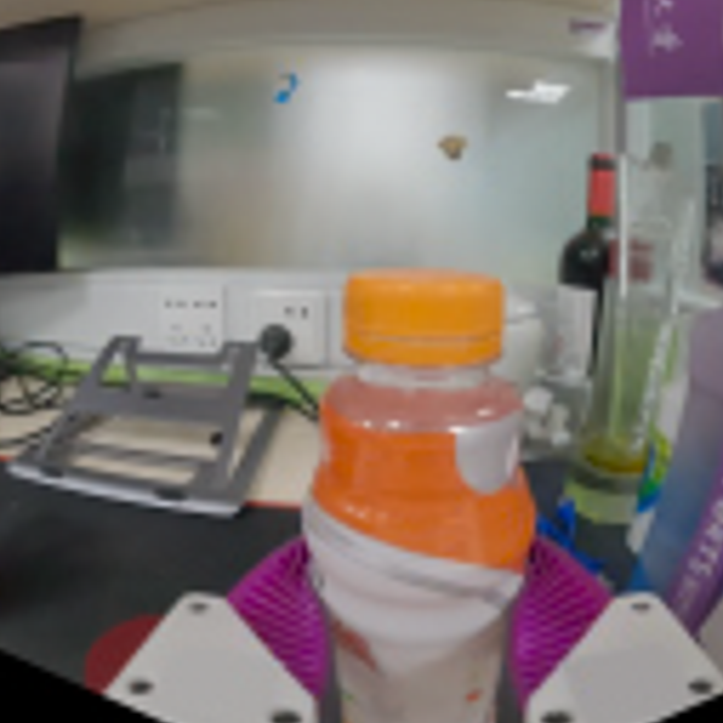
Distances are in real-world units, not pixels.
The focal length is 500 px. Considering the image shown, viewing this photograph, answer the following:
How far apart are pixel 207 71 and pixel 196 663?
0.590m

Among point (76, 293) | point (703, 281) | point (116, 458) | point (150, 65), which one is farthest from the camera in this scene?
point (76, 293)

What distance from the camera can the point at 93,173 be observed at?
0.533 meters

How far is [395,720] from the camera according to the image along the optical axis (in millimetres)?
117

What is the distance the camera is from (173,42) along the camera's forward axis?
0.473 m

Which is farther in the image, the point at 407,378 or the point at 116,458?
the point at 116,458

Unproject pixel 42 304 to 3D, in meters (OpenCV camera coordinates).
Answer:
(-0.433, -0.067, 0.565)

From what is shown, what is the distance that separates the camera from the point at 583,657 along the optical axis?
0.243ft

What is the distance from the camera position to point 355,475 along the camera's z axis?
103 millimetres

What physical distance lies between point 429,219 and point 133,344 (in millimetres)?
349

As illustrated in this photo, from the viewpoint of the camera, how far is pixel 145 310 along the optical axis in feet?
1.805

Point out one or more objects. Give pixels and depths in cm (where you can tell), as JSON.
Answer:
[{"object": "tall clear tumbler", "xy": [629, 389]}, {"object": "bench", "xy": [116, 532], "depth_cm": 30.4}, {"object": "clear bottle", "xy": [424, 526]}, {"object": "metal rack", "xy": [133, 435], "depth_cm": 45.8}, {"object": "orange cap", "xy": [424, 321], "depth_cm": 9.3}]

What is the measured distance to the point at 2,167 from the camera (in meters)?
0.443

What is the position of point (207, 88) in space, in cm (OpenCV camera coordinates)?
(-18.8, -31.2, 49.7)

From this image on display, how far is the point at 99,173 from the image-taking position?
1.750ft

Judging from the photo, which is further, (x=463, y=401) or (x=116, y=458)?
(x=116, y=458)

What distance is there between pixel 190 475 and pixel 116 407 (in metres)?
0.106

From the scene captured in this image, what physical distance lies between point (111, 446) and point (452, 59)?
0.531 metres
